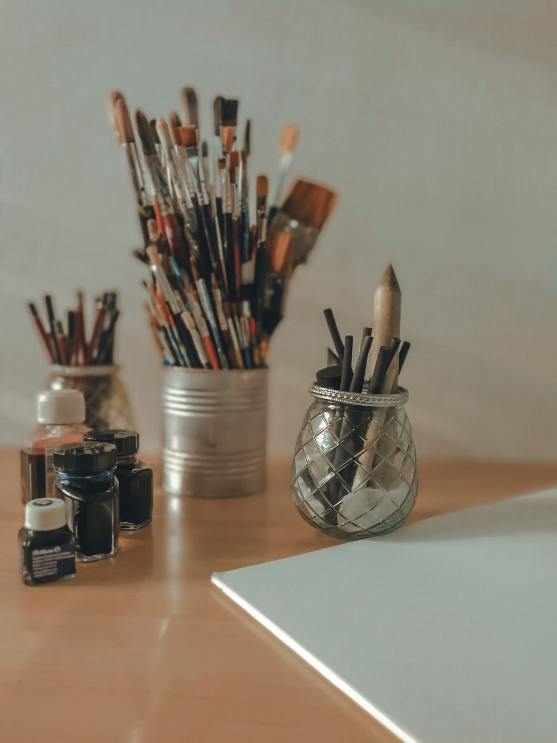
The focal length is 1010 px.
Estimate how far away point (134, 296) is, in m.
1.080
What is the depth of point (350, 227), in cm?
105.8
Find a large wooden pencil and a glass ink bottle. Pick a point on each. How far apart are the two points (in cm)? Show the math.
Large wooden pencil: at (387, 324), depth ≈ 74.6 cm
Glass ink bottle: at (90, 496), depth ≈ 70.1 cm
Difference in the image plane ≈ 24.3 cm
Depth difference = 74.6 − 70.1 = 4.5 cm
Total distance = √(difference in the image plane² + depth difference²) = √(24.3² + 4.5²) = 24.7 cm
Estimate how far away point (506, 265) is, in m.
1.049
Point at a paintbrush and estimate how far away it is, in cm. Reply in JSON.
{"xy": [162, 193], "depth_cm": 84.8}
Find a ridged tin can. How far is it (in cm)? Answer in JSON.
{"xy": [215, 431], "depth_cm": 85.5}
